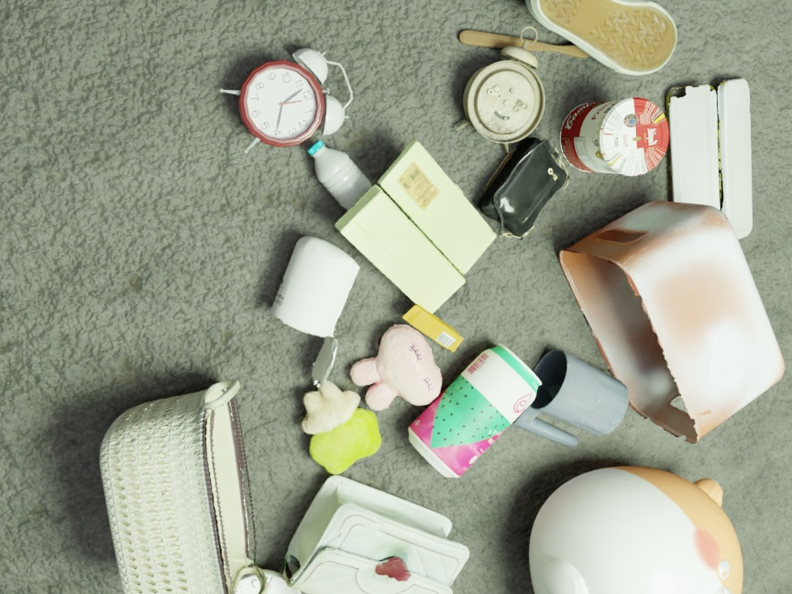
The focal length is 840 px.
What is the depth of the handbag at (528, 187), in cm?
102.5
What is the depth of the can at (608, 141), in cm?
100.6
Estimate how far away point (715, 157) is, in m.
1.076
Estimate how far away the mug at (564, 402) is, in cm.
109.5
